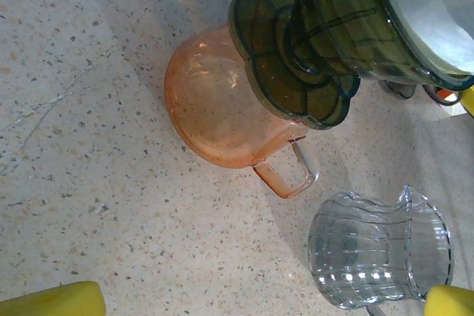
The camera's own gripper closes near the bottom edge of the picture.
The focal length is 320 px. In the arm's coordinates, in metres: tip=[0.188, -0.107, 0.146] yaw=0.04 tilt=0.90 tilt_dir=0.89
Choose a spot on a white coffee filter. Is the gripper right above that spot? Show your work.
White coffee filter: at (445, 26)
Spot straight below the gripper: (122, 264)
Gap right in the picture ≈ 0.041 m
Gap up in the picture ≈ 0.082 m
Picture right, in the arm's axes = (cos(yaw), sin(yaw)) = (cos(0.04), sin(0.04)) = (0.999, 0.040)
Picture up, in the arm's axes = (-sin(yaw), cos(yaw)) = (-0.040, 0.999)
Move = gap right × picture right + gap up × picture up = 0.041 × (0.999, 0.040) + 0.082 × (-0.040, 0.999) = (0.038, 0.084) m
New position = tip + move = (0.188, -0.107) + (0.038, 0.084) = (0.226, -0.023) m
Distance to move = √(0.038² + 0.084²) = 0.092 m
Lined up (within 0.02 m)? 0.092 ≥ 0.02, so no
